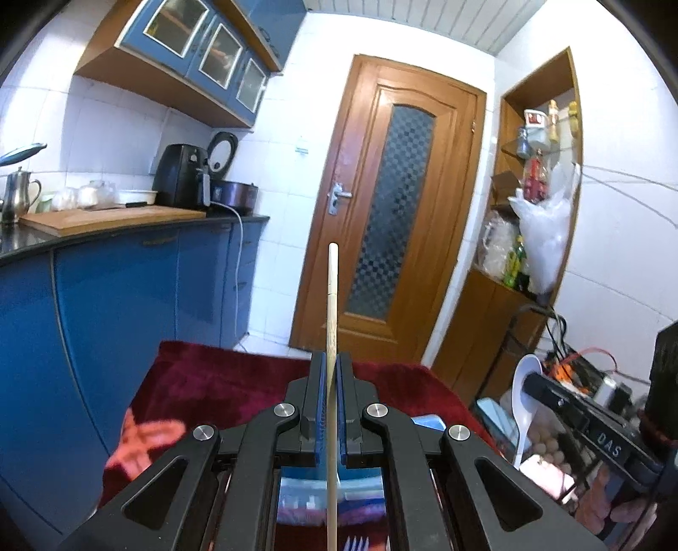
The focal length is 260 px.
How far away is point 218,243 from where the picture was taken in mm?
1009

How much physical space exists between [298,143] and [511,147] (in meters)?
1.206

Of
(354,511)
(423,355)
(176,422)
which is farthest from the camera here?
(423,355)

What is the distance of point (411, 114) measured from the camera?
1.202 meters

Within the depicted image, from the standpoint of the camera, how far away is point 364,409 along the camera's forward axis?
7.9 cm

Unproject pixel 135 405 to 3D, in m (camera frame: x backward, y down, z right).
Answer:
(-0.268, 0.166, -0.284)

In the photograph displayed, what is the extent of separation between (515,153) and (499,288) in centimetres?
81.5

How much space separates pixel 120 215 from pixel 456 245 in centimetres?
154.5

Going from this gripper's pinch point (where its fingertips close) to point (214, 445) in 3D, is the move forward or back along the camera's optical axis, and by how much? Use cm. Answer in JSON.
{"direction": "back", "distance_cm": 7.1}

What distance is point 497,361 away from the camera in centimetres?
55.9

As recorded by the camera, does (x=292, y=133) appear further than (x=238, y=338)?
No

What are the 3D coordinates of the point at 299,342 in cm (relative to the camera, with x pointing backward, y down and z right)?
(-161.9, 32.7, -21.4)

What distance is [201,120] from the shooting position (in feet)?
3.736

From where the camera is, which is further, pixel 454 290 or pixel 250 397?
pixel 454 290

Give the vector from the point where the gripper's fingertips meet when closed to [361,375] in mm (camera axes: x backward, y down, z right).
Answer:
(-371, 135, 56)

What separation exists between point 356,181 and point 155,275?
109.7cm

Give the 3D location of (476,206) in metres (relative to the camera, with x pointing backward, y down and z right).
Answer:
(-1.309, -0.490, 0.834)

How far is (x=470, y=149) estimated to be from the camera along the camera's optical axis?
4.000 feet

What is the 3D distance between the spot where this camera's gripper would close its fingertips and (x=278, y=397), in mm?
305

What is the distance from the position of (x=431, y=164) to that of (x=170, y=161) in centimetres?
131.9

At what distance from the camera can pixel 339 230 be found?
1.419 metres

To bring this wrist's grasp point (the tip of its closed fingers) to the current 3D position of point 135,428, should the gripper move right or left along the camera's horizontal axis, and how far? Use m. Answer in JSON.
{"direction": "left", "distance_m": 0.255}

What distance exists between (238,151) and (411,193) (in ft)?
3.456

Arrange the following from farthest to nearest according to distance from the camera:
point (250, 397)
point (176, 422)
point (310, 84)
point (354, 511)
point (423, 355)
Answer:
point (423, 355) → point (310, 84) → point (250, 397) → point (176, 422) → point (354, 511)

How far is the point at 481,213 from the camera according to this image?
1270mm

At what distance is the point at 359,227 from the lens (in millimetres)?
1407
